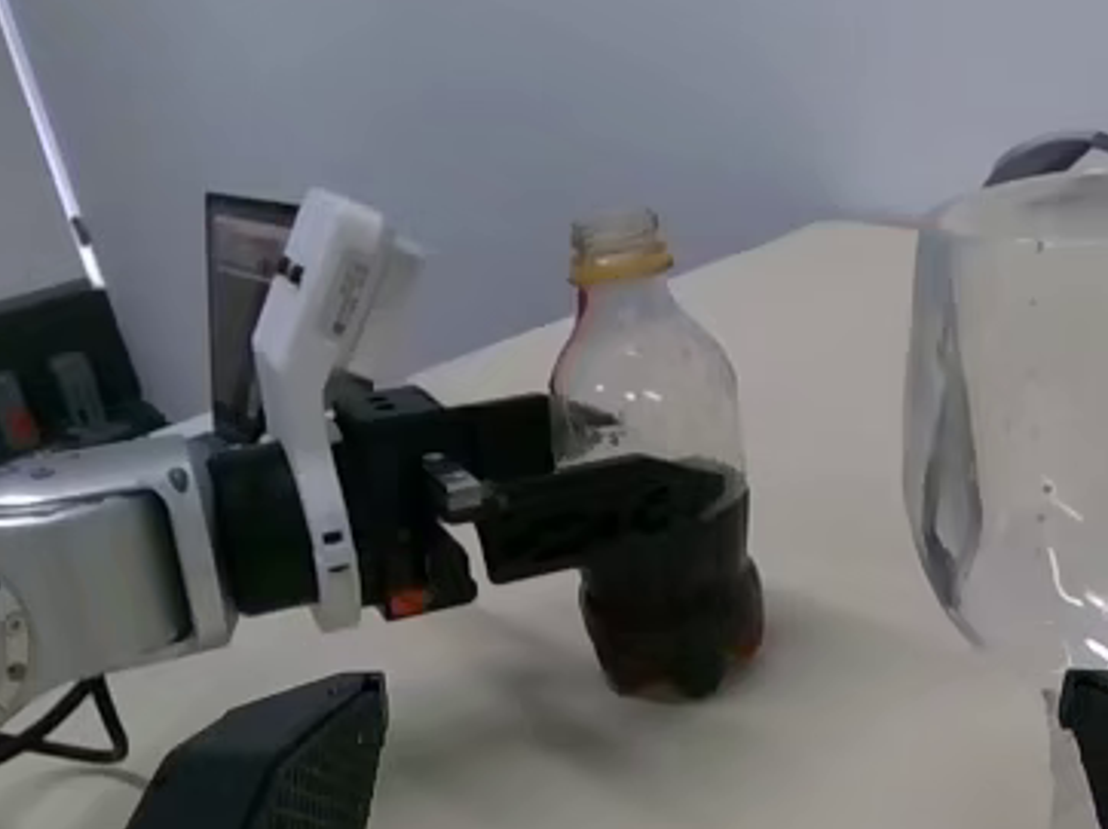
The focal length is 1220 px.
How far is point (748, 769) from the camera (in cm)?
35.6
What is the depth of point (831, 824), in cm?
32.9
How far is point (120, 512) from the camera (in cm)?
30.5
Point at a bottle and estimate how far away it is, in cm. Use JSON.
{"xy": [641, 383], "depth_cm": 33.4}
